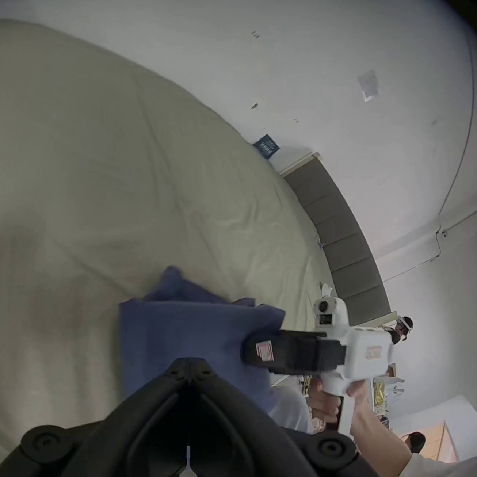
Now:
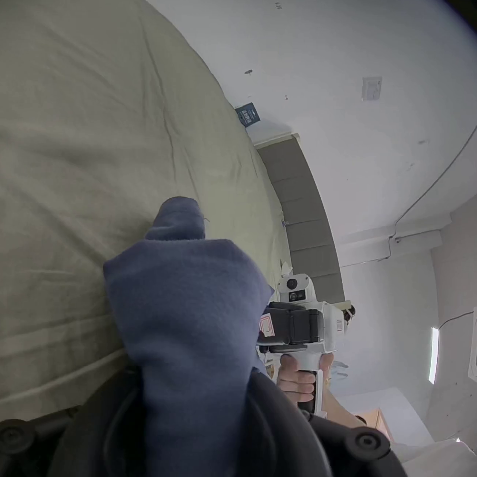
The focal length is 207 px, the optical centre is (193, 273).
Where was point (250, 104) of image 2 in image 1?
[266, 136]
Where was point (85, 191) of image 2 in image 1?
[124, 264]
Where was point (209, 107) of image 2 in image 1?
[219, 159]
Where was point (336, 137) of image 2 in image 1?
[355, 144]
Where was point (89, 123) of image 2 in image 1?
[120, 220]
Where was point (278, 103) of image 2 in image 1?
[291, 127]
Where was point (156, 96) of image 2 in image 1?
[165, 176]
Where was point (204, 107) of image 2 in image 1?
[213, 163]
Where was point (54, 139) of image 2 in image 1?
[101, 237]
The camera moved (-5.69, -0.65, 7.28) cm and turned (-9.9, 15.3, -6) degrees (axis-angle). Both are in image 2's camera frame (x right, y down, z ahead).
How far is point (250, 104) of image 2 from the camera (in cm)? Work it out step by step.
Same point in image 1: (266, 136)
Lens distortion: too large to triangulate
Depth ≈ 94.8 cm
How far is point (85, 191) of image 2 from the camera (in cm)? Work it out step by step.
Same point in image 1: (124, 264)
Lens distortion: too large to triangulate
Depth ≈ 9.7 cm
